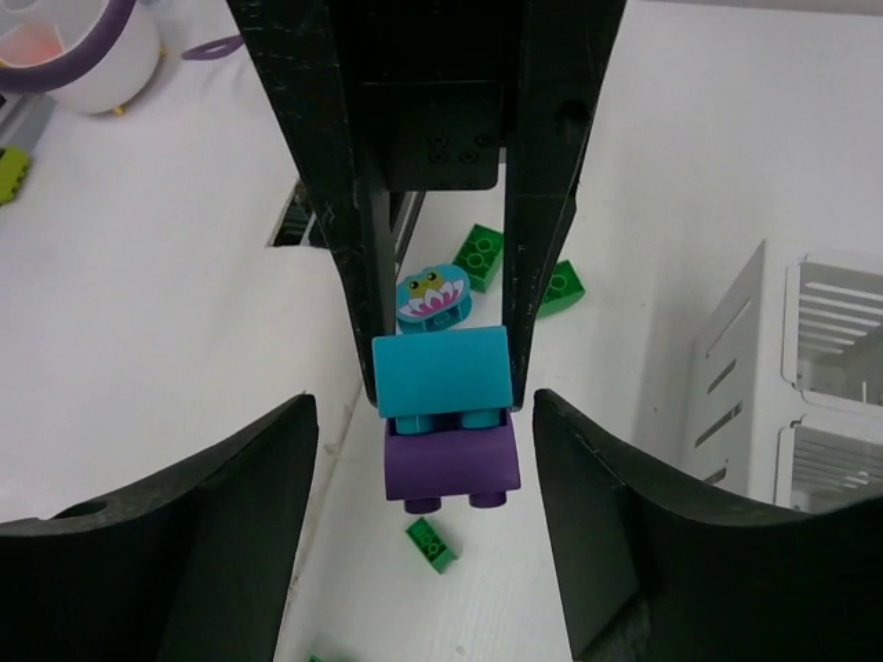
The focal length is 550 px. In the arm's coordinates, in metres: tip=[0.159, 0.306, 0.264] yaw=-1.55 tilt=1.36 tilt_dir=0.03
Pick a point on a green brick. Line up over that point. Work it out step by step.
Green brick: at (433, 548)
Going straight down, the gripper lands at: (425, 405)
Gap right in the image ≈ -0.016 m
Gap up in the image ≈ -0.012 m
Image right, in the arm's axes = (cos(yaw), sin(yaw)) = (cos(-1.55), sin(-1.55)) = (0.021, -1.000)
Image up, in the arm's axes = (-sin(yaw), cos(yaw)) = (1.000, 0.021)
Move = gap right × image right + gap up × image up = -0.016 × (0.021, -1.000) + (-0.012) × (1.000, 0.021) = (-0.012, 0.016) m
New position = tip + move = (0.159, 0.306) + (-0.012, 0.016) = (0.147, 0.322) m
Distance to move = √((-0.012)² + 0.016²) = 0.02000 m
Lined up already (within 0.02 m)? 0.02000 ≥ 0.02, so no
